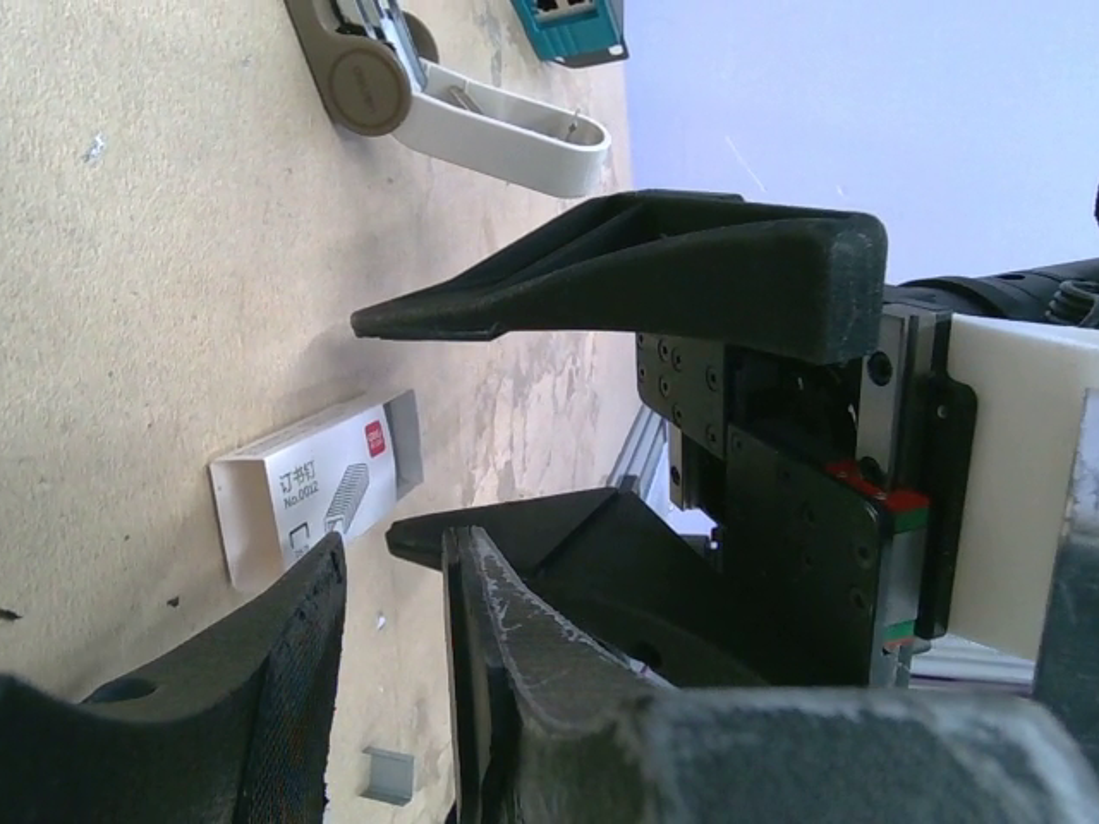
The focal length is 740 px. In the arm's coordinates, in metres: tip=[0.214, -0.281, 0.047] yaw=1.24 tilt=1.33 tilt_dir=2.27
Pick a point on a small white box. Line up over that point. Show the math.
Small white box: at (315, 481)
Where the gripper would land: (255, 541)
Gap right in the picture ≈ 0.011 m
Gap up in the picture ≈ 0.014 m
Picture right, in the arm's axes = (cos(yaw), sin(yaw)) = (cos(1.24), sin(1.24)) = (0.325, 0.946)
Picture up, in the arm's axes = (-sin(yaw), cos(yaw)) = (-0.946, 0.325)
Move = gap right × picture right + gap up × picture up = 0.011 × (0.325, 0.946) + 0.014 × (-0.946, 0.325) = (-0.010, 0.015) m
Goal = tip + move = (0.214, -0.281) + (-0.010, 0.015) = (0.204, -0.266) m
Distance to move = √((-0.010)² + 0.015²) = 0.018 m
Lined up before the move (within 0.02 m)? 0.018 < 0.02, so yes
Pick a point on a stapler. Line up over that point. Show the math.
Stapler: at (497, 133)
Where the gripper would land: (255, 541)
Gap right in the picture ≈ 0.037 m
Gap up in the picture ≈ 0.107 m
Picture right, in the arm's axes = (cos(yaw), sin(yaw)) = (cos(1.24), sin(1.24)) = (0.325, 0.946)
Picture up, in the arm's axes = (-sin(yaw), cos(yaw)) = (-0.946, 0.325)
Move = gap right × picture right + gap up × picture up = 0.037 × (0.325, 0.946) + 0.107 × (-0.946, 0.325) = (-0.089, 0.070) m
Goal = tip + move = (0.214, -0.281) + (-0.089, 0.070) = (0.125, -0.211) m
Distance to move = √((-0.089)² + 0.070²) = 0.113 m
Lined up before the move (within 0.02 m)? 0.113 ≥ 0.02, so no
